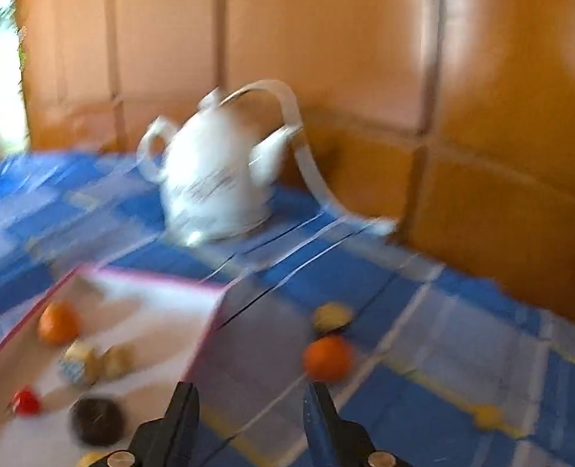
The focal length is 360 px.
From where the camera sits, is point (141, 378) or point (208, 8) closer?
point (141, 378)

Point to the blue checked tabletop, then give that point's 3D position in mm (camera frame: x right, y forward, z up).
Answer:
(465, 355), at (187, 328, -117)

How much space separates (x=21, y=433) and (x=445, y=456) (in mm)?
345

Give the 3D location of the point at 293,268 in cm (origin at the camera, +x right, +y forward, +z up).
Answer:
(0.7, 43.5, -4.2)

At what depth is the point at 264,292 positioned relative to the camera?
38.7 centimetres

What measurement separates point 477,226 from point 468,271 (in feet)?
0.230

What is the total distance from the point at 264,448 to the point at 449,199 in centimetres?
40.2

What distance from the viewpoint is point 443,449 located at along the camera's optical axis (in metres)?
0.234

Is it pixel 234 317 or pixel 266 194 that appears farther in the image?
pixel 266 194

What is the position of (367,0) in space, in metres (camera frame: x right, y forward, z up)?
(0.119, 0.427, 0.333)

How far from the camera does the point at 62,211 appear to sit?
1.908 ft

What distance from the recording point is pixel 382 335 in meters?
0.348

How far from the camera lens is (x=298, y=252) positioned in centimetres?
47.4

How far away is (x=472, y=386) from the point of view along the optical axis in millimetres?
293

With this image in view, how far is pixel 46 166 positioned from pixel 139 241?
1.847 ft

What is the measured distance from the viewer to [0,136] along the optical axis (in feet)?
10.262

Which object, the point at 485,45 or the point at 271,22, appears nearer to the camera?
the point at 485,45

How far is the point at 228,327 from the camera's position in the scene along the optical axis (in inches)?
13.26
